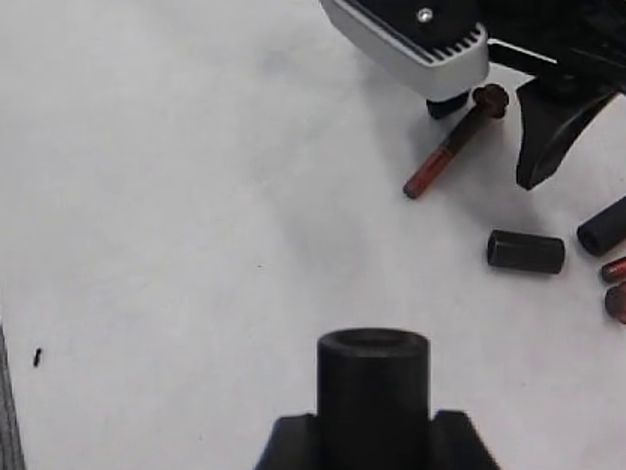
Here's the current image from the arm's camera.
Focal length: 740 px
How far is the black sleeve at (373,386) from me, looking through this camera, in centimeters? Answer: I'd estimate 10.4 centimeters.
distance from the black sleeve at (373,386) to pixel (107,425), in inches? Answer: It comes to 10.1 inches.
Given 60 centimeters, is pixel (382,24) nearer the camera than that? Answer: Yes.
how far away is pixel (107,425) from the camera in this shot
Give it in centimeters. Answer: It's about 33.3 centimeters away.
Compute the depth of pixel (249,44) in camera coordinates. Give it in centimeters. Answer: Estimated at 39.6 centimeters.
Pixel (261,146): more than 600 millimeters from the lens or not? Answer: No.
